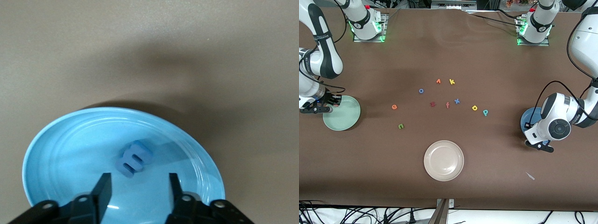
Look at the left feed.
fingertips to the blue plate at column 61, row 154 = 83 mm
